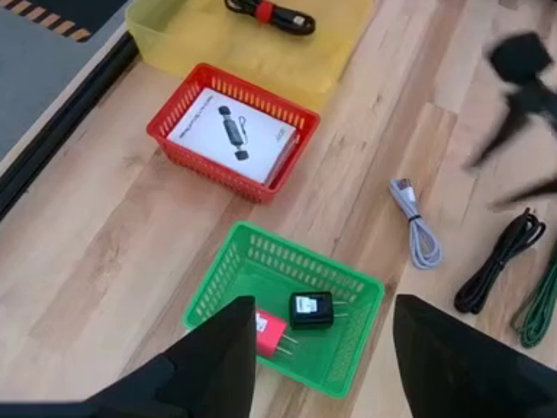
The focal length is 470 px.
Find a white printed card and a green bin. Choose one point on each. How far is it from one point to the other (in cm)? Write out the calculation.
White printed card: pixel (234, 131), depth ≈ 51.1 cm
Green bin: pixel (213, 280), depth ≈ 43.2 cm
Gap across the image ≈ 15.5 cm
Depth gap = 51.1 − 43.2 = 7.9 cm
Straight-line distance = √(gap across the image² + depth gap²) = √(15.5² + 7.9²) = 17.4 cm
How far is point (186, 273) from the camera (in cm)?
47.7
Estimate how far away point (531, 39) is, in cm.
39.2
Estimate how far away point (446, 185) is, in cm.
55.7
